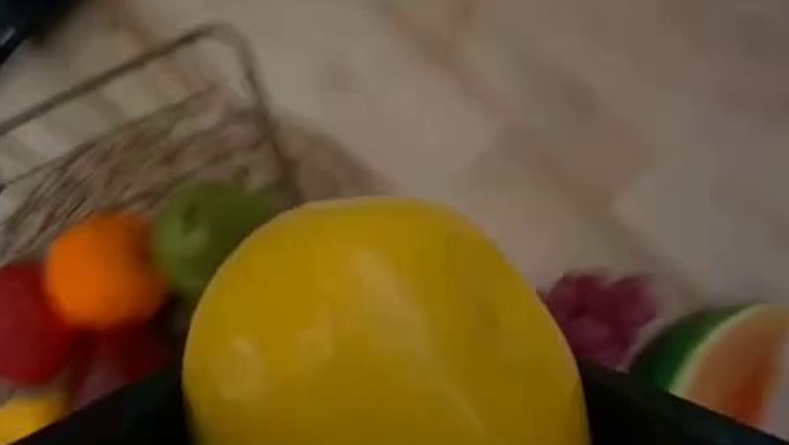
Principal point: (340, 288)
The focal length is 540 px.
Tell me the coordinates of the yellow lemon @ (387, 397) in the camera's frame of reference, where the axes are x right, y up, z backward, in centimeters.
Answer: (0.7, -1.5, -7.5)
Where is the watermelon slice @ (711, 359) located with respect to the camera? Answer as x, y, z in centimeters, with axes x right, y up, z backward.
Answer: (19.1, -3.6, -27.5)
